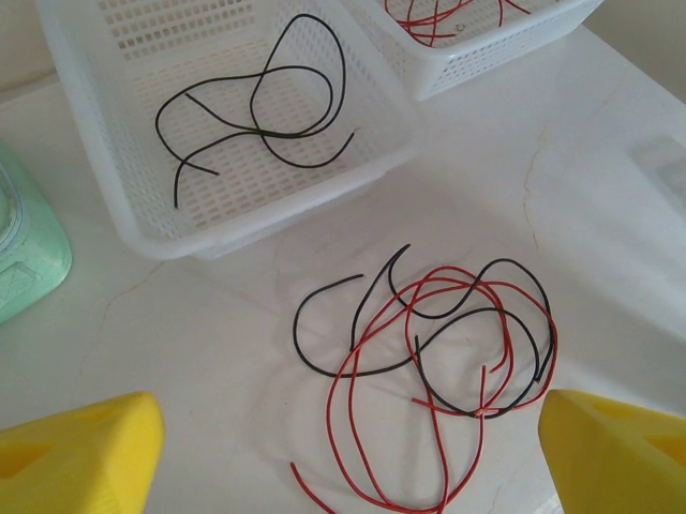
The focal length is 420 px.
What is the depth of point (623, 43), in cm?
61.3
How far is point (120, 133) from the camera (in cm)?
39.5
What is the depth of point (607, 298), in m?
0.41
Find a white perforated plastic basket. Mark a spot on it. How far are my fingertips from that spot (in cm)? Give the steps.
Where the fingertips would meet: at (350, 413), depth: about 9.4 cm
White perforated plastic basket: at (124, 54), depth: about 48.1 cm
Ahead = object depth - fingertip depth = 48.1 - 9.4 = 38.7 cm
Right of the fingertips: about -25.4 cm
Down from the fingertips: about -26.8 cm
Straight-line distance = sqrt(ahead^2 + right^2 + down^2) = sqrt(38.7^2 + (-25.4)^2 + (-26.8)^2) = 53.5 cm
